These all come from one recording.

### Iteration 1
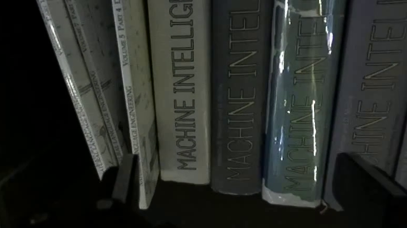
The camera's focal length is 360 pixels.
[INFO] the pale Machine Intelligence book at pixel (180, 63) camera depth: 24.8 centimetres

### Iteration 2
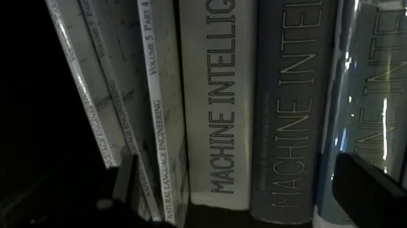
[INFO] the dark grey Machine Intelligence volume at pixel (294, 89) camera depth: 20.2 centimetres
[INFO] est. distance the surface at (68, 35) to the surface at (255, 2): 9.6 centimetres
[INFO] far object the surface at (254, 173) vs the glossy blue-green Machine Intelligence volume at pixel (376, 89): The surface at (254, 173)
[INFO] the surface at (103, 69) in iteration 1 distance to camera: 22.5 centimetres
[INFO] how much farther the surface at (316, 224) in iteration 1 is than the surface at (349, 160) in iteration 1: 24.3 centimetres
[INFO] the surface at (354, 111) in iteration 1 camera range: 24.5 centimetres
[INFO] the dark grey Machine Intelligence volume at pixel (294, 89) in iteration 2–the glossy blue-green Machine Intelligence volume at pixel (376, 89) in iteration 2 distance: 4.1 centimetres
